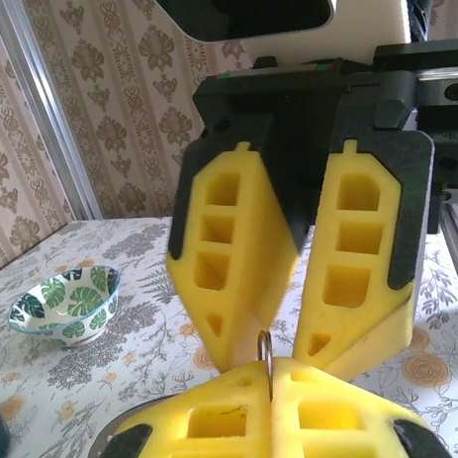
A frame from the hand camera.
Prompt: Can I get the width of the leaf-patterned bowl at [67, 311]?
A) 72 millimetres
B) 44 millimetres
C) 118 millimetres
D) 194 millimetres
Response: C

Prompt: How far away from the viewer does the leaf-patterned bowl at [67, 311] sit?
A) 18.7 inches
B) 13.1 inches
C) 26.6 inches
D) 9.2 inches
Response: A

